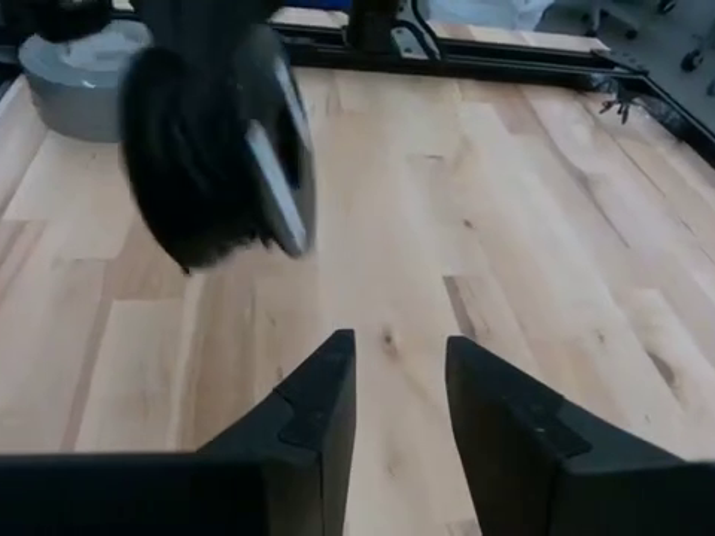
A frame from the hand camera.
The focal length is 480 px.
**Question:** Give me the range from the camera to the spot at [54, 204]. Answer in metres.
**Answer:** Close to 0.35 metres.

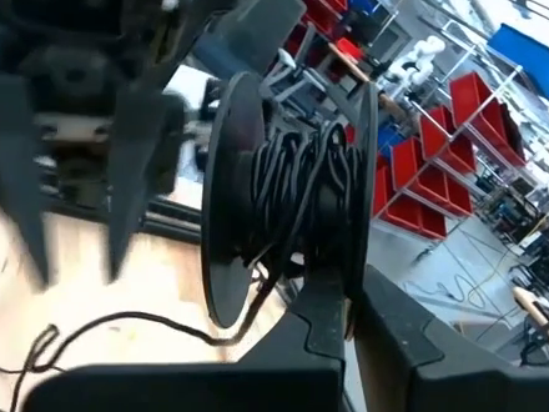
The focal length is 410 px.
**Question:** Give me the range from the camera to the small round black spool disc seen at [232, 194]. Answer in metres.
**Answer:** Close to 0.12 metres.

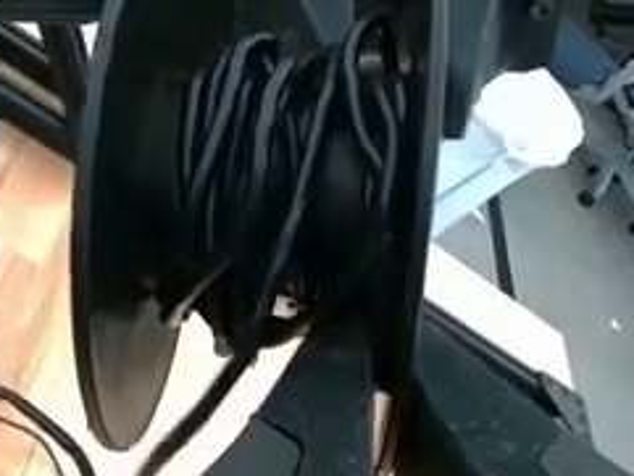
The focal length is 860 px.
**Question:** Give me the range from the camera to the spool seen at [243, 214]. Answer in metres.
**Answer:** Close to 0.11 metres.

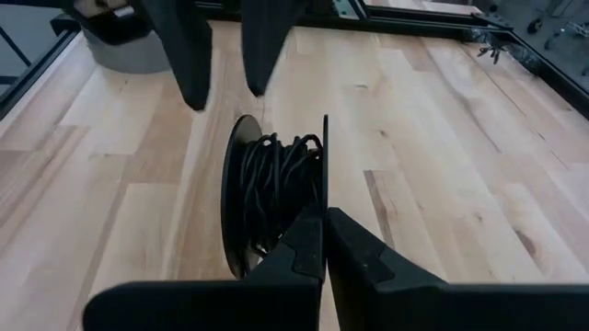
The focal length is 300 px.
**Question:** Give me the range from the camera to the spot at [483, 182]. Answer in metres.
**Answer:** Close to 0.31 metres.

